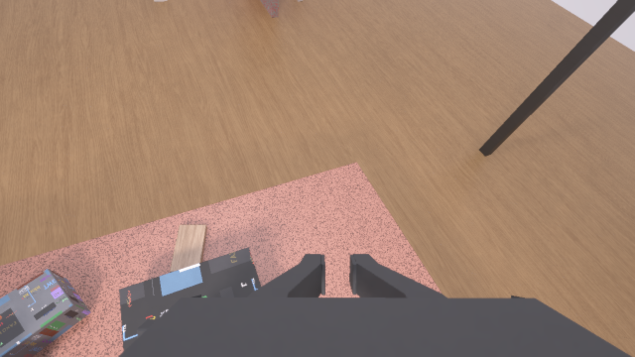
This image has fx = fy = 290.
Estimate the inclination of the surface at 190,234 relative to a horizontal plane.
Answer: 0°.
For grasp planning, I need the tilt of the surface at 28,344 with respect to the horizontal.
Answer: 89°.
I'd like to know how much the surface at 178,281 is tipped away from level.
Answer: 0°.
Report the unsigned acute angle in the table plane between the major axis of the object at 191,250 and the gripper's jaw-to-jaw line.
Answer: 85°.
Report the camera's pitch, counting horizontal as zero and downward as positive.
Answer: 54°.
